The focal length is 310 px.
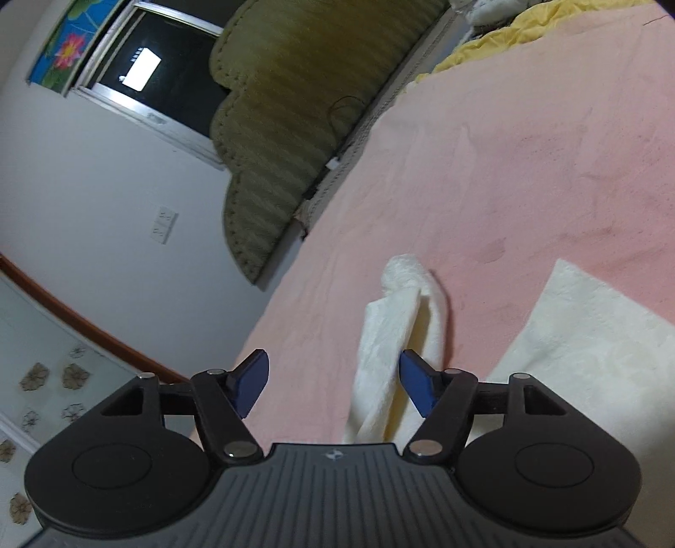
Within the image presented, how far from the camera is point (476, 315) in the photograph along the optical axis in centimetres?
15.8

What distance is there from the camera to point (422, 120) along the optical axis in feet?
1.210

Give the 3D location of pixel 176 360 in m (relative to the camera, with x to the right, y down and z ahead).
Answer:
(-0.941, 0.505, 1.656)

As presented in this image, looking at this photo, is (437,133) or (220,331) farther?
(220,331)

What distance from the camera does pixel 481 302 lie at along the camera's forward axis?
15.8 cm

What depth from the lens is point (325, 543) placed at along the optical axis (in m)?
0.034

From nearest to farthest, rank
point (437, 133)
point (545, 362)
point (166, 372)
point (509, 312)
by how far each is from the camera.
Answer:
point (545, 362) < point (509, 312) < point (437, 133) < point (166, 372)

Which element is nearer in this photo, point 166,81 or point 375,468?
point 375,468

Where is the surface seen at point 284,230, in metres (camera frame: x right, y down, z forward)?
(-0.239, -0.211, 1.483)

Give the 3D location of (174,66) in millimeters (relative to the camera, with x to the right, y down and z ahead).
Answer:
(-799, -1037, 1170)

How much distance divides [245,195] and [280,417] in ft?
4.040

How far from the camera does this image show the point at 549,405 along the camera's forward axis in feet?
0.218

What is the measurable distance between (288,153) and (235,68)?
0.485m

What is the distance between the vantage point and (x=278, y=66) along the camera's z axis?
1144 mm

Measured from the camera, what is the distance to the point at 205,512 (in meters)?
0.038

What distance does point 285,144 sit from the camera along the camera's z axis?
4.253 ft

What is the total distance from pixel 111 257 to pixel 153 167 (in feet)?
1.779

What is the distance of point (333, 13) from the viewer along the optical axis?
1.063 m

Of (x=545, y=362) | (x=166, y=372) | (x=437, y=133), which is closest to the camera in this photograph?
(x=545, y=362)

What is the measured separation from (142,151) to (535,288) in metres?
1.642

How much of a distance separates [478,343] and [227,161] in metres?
1.402

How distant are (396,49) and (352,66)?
0.237 metres

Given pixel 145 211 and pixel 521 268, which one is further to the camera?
pixel 145 211
